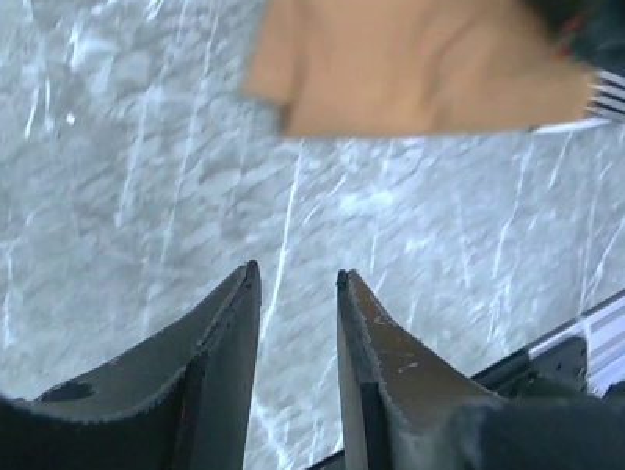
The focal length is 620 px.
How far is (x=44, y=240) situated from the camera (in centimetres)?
30.7

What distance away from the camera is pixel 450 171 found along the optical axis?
0.469 metres

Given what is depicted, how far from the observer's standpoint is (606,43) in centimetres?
27.0

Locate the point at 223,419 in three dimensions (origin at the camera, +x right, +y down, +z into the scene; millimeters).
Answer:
(-15, 31, 104)

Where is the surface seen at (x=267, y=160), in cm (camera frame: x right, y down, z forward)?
(-2.8, -4.6, 37.4)

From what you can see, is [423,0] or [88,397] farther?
[423,0]

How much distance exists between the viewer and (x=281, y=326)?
398mm

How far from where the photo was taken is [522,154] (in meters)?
0.519

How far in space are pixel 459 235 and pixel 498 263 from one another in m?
0.059

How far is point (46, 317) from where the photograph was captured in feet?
1.026

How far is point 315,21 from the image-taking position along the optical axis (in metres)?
0.349

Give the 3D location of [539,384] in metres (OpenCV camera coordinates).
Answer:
(0.202, 0.133, 0.545)

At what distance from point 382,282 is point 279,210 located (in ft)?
0.347

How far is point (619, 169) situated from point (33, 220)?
0.552 meters

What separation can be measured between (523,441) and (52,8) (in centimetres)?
31.8

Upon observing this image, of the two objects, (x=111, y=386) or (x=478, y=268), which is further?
(x=478, y=268)

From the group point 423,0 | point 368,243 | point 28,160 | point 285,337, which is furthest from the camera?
point 368,243

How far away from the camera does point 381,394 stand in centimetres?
7.7

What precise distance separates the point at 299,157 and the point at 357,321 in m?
0.286

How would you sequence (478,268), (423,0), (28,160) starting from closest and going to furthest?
(28,160), (423,0), (478,268)

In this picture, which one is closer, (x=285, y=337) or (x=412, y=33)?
(x=412, y=33)

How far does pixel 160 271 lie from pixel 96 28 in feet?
0.435

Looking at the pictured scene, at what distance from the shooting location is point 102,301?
0.328m
